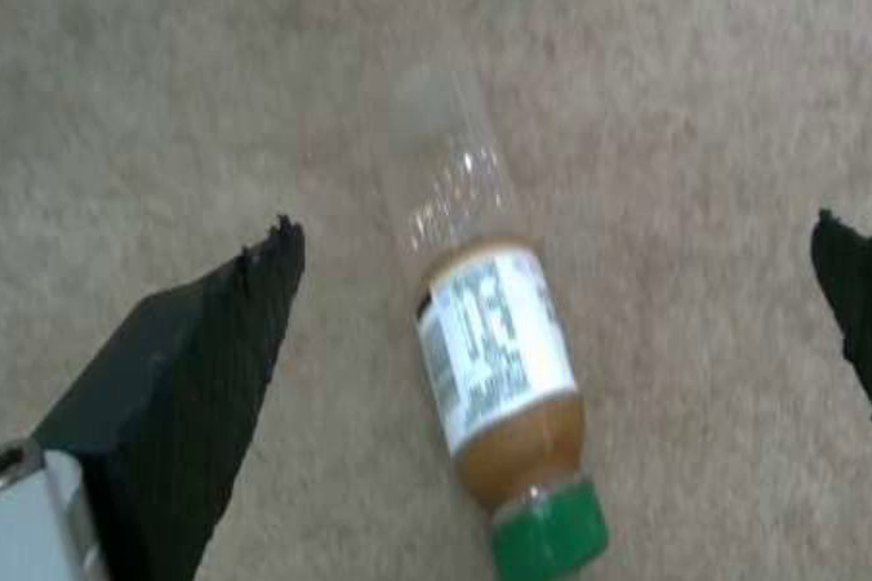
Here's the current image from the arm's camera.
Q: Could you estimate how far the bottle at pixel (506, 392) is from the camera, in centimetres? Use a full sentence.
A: The estimated depth of the bottle at pixel (506, 392) from the camera is 22.4 centimetres.
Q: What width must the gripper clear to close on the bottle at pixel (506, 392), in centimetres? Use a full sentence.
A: Side to side, the width of the bottle at pixel (506, 392) is about 5.2 centimetres.
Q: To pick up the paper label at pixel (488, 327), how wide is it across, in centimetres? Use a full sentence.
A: For the paper label at pixel (488, 327), the width is 5.1 centimetres.
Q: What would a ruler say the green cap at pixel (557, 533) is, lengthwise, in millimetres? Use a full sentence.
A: Along its longest axis, the green cap at pixel (557, 533) measures 40 millimetres.
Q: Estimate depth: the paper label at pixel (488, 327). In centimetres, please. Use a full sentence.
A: From the viewpoint of this photo, the paper label at pixel (488, 327) is 23.0 centimetres away.
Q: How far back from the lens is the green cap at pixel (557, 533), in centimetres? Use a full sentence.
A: The green cap at pixel (557, 533) appears at a camera distance of 21.7 centimetres.
